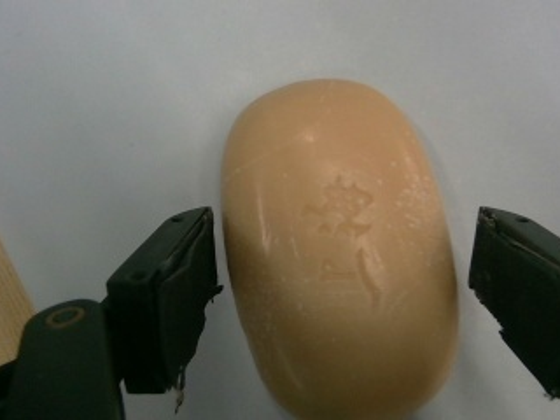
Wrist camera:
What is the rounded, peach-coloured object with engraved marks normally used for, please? Washing hands or body
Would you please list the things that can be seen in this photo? There is an orange-tan bar of soap with engraved marks, black gripper fingers on either side, a pale surface, and a bit of something wood-coloured at the left edge.
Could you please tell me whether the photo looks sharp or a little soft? A little soft and grainy
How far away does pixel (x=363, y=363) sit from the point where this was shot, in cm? 8.9cm
